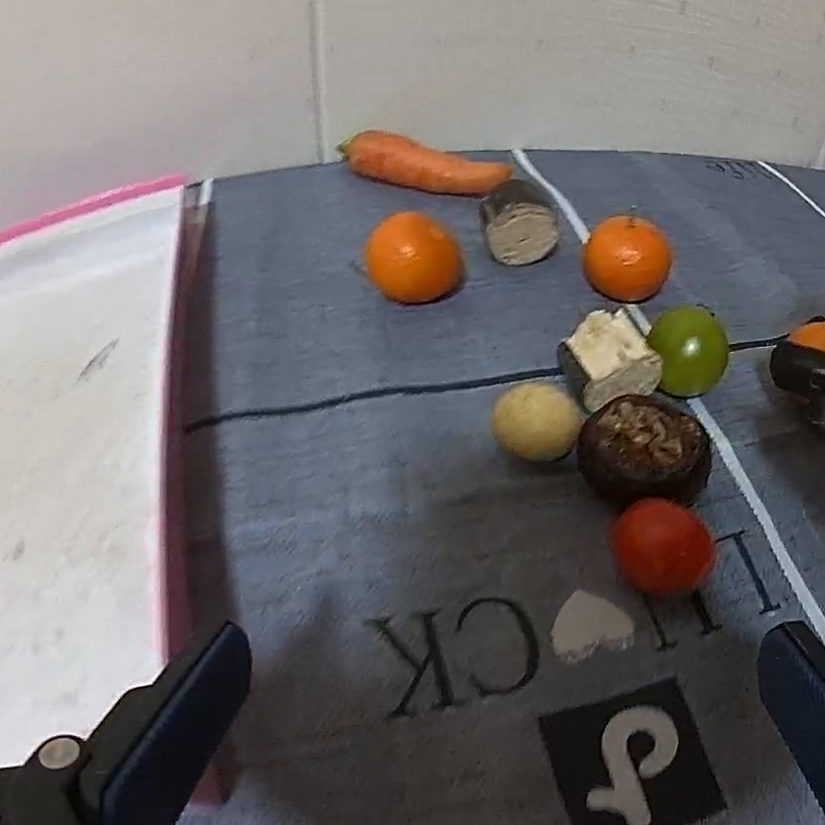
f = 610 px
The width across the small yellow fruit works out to 3.0 cm.
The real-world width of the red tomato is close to 2.7 cm.
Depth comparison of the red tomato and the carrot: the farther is the carrot.
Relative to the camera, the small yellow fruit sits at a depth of 19.1 cm.
